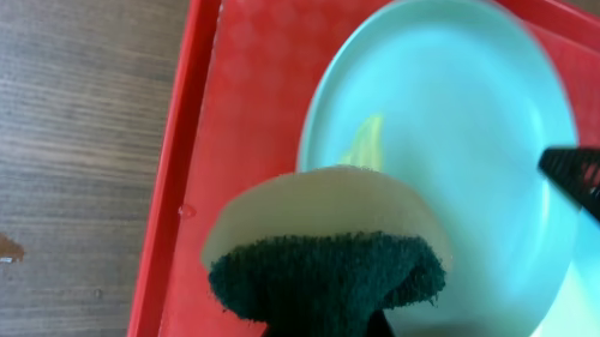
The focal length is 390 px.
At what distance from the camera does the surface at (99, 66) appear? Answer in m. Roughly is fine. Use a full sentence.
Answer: Measured from the camera, the surface at (99, 66) is 0.18 m away.
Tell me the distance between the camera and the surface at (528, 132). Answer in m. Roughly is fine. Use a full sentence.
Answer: The surface at (528, 132) has a depth from the camera of 0.24 m.
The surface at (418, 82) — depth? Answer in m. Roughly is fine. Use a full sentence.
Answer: The range from the camera to the surface at (418, 82) is 0.22 m.
